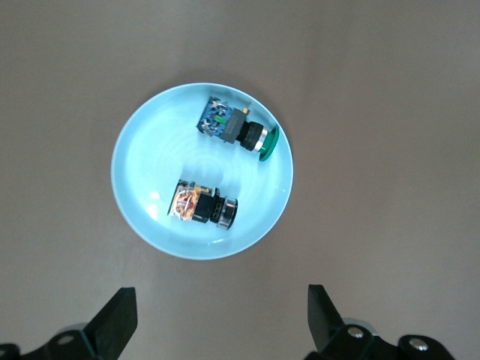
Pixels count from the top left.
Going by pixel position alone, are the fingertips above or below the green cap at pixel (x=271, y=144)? The fingertips appear below the green cap at pixel (x=271, y=144) in the image.
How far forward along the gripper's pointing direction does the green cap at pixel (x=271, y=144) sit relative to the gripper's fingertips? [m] In the pointing direction, the distance still to close between the jaws and the green cap at pixel (x=271, y=144) is 0.135 m.
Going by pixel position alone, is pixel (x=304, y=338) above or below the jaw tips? In the image, pixel (x=304, y=338) is below the jaw tips.
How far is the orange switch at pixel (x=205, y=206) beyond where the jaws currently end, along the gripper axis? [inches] Looking down the gripper's axis, the fingertips are behind the orange switch at pixel (x=205, y=206) by 5.3 in.
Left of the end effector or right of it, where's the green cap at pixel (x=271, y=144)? From the hand's current position, the green cap at pixel (x=271, y=144) is to the right.
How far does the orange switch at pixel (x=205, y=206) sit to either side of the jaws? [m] The TCP must translate sideways to align with the orange switch at pixel (x=205, y=206), by 0.028 m left.
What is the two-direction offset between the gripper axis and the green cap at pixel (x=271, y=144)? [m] The in-plane displacement from the gripper axis to the green cap at pixel (x=271, y=144) amounts to 0.039 m right and 0.090 m up.
